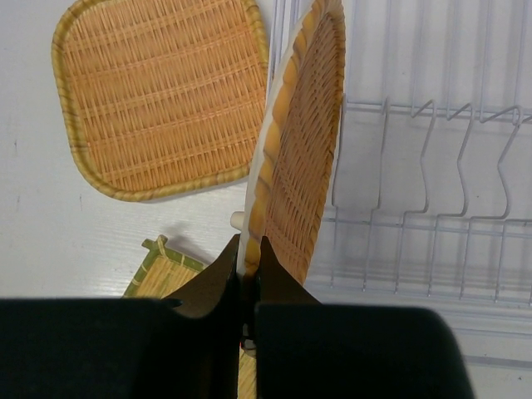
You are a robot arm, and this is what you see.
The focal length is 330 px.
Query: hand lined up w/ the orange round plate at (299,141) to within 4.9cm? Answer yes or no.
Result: Yes.
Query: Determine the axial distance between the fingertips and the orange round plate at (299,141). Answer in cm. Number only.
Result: 5
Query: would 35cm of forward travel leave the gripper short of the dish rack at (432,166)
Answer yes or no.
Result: No.
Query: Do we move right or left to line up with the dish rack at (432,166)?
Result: right
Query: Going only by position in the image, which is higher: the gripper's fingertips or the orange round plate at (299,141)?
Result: The orange round plate at (299,141).
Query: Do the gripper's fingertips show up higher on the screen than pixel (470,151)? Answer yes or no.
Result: No.
